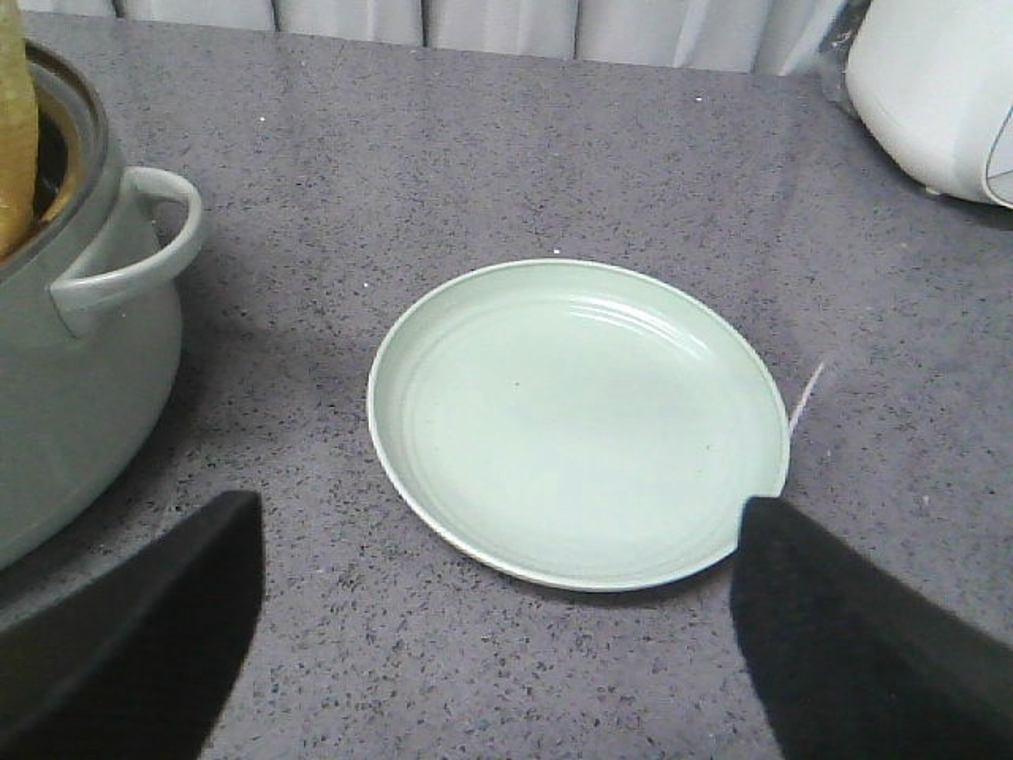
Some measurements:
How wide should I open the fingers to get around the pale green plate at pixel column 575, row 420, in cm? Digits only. 19.5
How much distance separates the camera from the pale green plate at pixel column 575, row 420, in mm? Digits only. 395
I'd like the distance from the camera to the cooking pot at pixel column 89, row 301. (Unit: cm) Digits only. 27.2
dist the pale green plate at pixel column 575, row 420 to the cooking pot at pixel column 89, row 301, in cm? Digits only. 22.2
